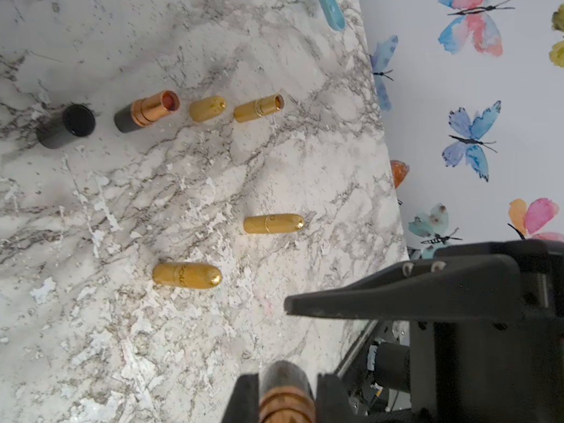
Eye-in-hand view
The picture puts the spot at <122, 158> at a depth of 289 mm.
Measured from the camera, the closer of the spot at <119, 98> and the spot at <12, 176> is the spot at <12, 176>.
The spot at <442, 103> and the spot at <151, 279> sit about 643 mm from each other.
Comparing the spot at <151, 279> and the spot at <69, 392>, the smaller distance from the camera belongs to the spot at <69, 392>.
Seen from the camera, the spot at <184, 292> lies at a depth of 331 mm.
